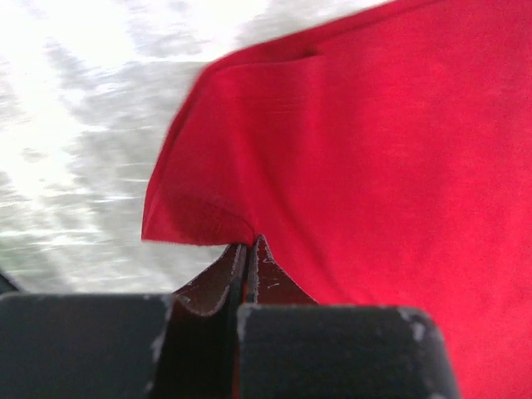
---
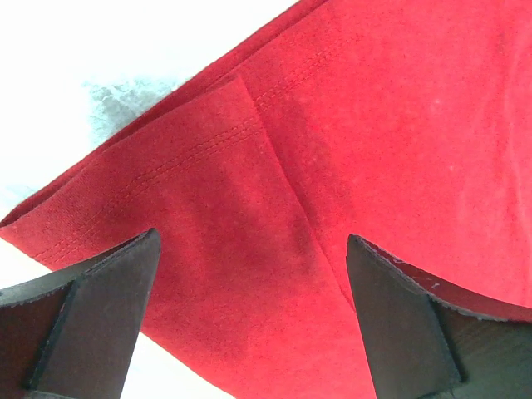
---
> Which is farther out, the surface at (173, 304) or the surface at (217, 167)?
The surface at (173, 304).
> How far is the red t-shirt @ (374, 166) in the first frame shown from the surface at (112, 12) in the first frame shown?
About 0.166 meters.
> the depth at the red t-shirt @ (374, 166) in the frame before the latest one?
About 0.211 meters.
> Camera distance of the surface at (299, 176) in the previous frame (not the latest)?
About 0.202 meters.
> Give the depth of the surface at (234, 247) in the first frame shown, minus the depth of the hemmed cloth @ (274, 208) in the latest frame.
-0.062 meters.
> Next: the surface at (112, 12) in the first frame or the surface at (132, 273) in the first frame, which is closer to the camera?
The surface at (112, 12) in the first frame.
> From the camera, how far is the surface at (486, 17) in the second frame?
About 0.172 meters.
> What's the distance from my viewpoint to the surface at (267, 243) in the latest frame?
About 0.192 meters.
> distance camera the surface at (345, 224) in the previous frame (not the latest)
About 0.229 meters.
